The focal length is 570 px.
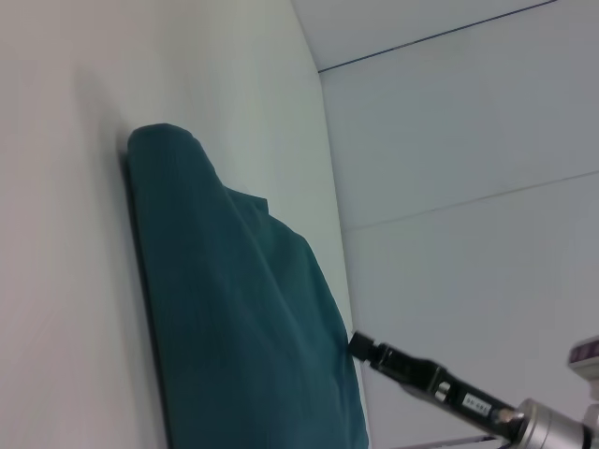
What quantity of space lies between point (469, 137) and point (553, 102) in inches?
5.62

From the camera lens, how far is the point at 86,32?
0.302 meters

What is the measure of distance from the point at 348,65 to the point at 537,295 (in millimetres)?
579

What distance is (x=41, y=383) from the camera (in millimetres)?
210

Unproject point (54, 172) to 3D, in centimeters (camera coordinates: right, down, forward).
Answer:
(-10.2, -2.4, 24.7)

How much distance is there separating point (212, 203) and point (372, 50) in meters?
0.911

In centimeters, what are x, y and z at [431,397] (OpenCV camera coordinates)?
(11.1, 13.5, 45.9)

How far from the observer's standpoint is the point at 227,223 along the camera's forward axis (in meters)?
0.299

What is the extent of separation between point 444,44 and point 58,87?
949 millimetres

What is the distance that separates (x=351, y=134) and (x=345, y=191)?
0.122 m

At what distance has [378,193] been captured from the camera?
39.73 inches

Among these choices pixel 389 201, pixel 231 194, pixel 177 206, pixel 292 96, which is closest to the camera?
pixel 177 206

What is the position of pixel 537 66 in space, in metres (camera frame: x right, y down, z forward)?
(0.421, -0.279, 0.993)

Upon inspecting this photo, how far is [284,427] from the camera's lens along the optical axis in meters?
0.269

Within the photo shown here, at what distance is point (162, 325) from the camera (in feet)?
0.900

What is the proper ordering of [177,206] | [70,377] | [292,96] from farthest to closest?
[292,96], [177,206], [70,377]

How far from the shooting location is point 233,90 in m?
0.546

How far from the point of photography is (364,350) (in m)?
0.489

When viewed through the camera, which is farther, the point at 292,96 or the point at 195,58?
the point at 292,96

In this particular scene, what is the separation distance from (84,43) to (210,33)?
0.768ft

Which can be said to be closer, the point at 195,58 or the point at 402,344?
the point at 195,58

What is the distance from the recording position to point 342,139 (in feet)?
3.569

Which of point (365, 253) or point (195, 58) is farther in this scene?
point (365, 253)
